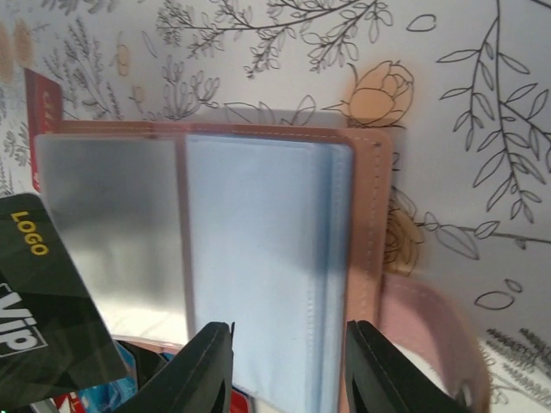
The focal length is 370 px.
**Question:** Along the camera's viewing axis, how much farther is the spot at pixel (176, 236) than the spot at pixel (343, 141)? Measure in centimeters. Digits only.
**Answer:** 5

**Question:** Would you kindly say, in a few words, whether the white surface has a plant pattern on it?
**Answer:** Yes, it does.

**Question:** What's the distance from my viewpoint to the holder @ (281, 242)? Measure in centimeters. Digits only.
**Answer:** 12

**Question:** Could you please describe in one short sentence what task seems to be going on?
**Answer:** A card seems to be being put into or taken out of a wallet-like holder.

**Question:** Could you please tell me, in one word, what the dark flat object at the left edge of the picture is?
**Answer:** Card

